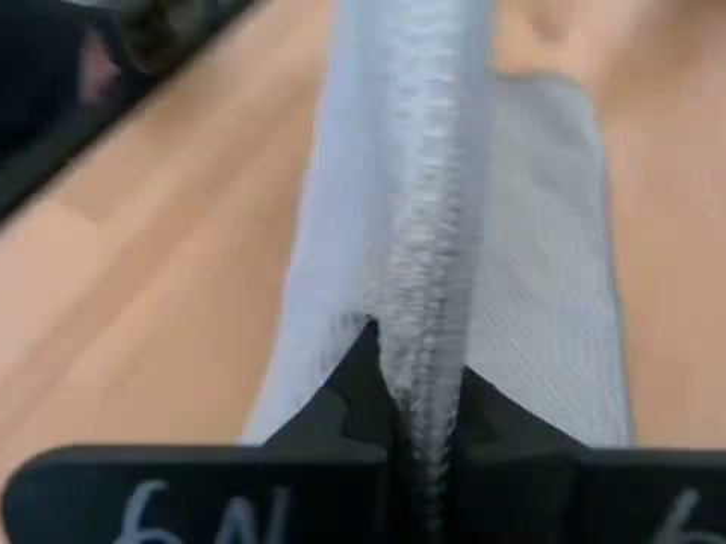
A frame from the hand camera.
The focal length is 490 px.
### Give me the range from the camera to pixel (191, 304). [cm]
Roughly 26.5 centimetres.

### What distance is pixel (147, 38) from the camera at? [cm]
Roughly 31.9 centimetres.

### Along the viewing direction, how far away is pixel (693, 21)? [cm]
Roughly 45.9 centimetres.

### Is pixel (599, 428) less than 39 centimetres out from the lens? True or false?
True.

